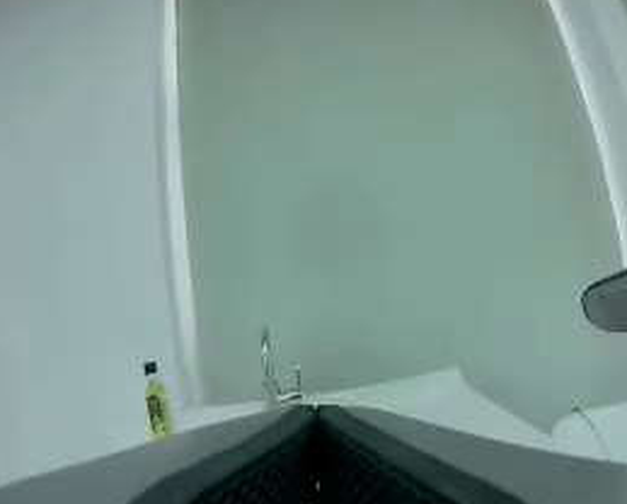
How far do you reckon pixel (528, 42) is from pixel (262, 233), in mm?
around 1030 mm
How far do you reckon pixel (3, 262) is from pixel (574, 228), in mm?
around 1712 mm
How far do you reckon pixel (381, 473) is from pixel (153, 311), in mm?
around 947 mm
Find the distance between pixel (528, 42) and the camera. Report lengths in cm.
around 97.0 cm
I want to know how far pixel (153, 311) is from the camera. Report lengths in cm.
around 91.2 cm
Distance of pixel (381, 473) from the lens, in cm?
around 7.8 cm
